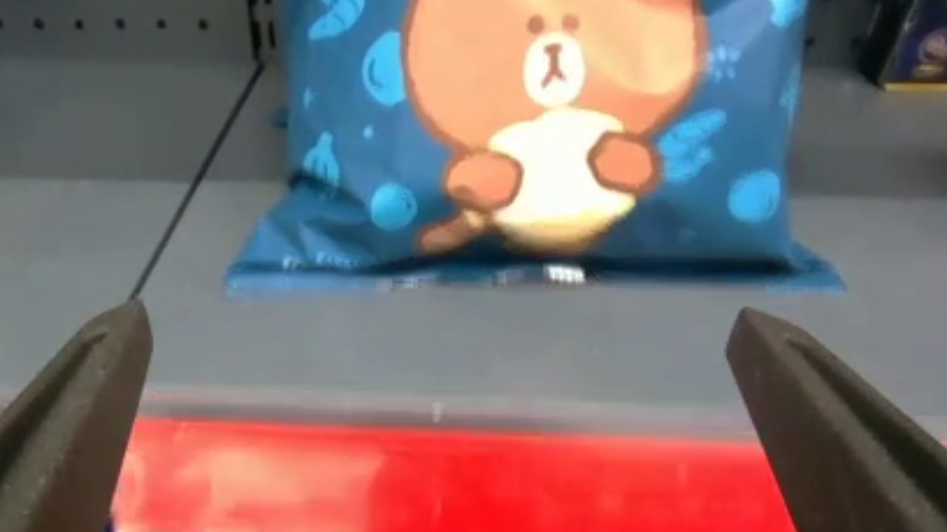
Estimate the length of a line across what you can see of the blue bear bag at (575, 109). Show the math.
True size ≈ 15.4 cm
Endpoints: (289, 112), (795, 108)
Size in pixels = sqrt((795 - 289)^2 + (112 - 108)^2) = 506 px
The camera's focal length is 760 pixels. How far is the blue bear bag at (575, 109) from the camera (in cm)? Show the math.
Distance from the camera = focal length * true size / size in pixels = 760 * 15.4 / 506 = 23.1 cm
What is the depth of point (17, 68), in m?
0.436
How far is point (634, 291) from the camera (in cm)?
25.3
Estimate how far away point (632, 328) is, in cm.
23.7
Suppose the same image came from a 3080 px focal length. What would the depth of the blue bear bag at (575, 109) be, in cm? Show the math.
Distance from the camera = focal length * true size / size in pixels = 3080 * 15.4 / 506 = 93.7 cm
